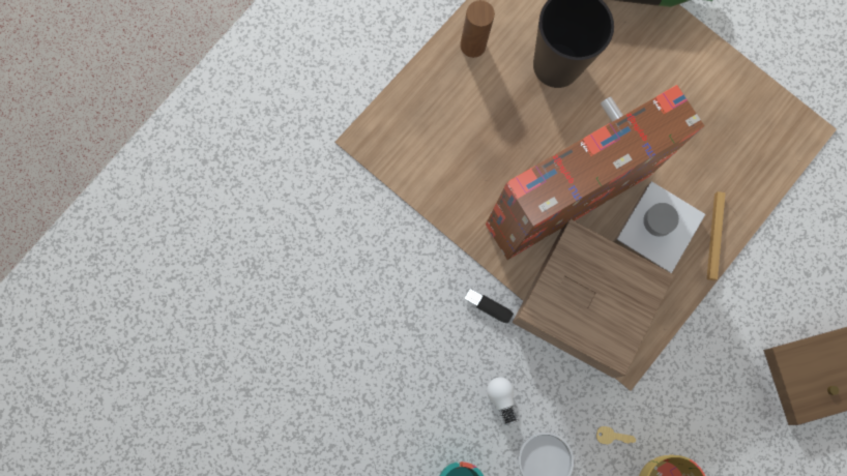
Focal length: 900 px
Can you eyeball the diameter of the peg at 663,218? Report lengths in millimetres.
34 millimetres
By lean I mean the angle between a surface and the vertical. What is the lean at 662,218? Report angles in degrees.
90 degrees
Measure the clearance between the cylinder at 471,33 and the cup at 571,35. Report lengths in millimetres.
46 millimetres
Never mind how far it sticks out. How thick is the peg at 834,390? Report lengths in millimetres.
9 millimetres
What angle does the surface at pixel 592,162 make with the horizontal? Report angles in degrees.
0 degrees
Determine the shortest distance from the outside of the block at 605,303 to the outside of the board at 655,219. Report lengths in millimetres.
9 millimetres
